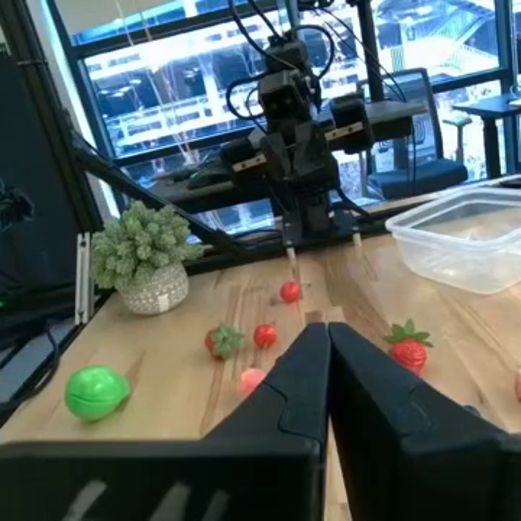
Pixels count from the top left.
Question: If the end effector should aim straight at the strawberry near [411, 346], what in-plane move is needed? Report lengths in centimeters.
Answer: 9.3 cm to the right, then 14.8 cm down

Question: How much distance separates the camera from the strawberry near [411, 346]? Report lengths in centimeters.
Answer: 39.3 cm

